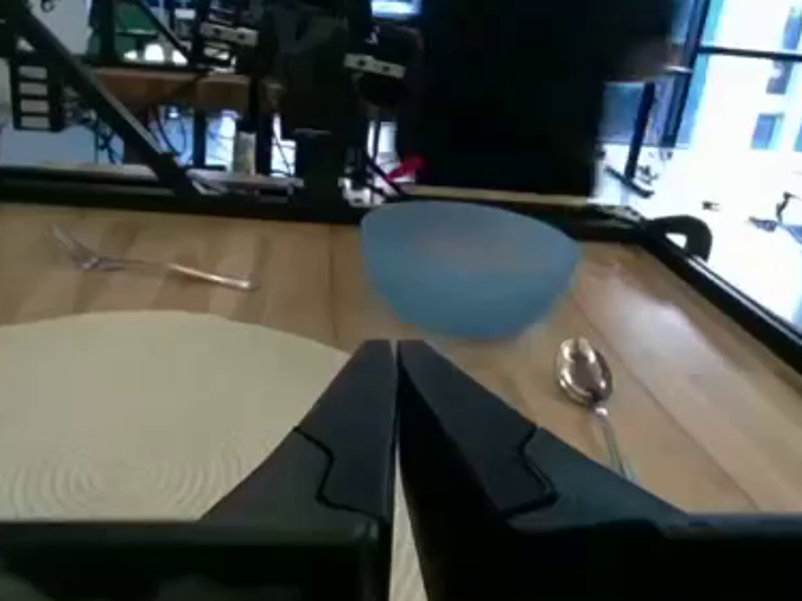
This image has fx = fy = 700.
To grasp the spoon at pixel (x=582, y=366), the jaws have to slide right.
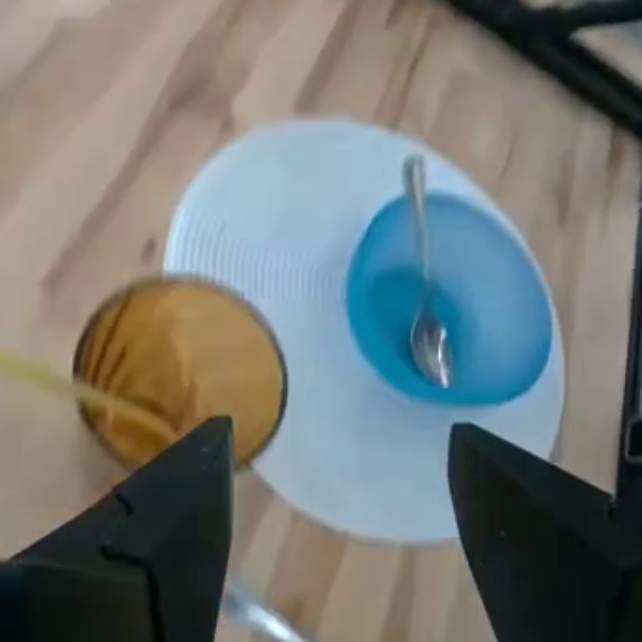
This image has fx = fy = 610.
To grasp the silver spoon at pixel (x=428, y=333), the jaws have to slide right.
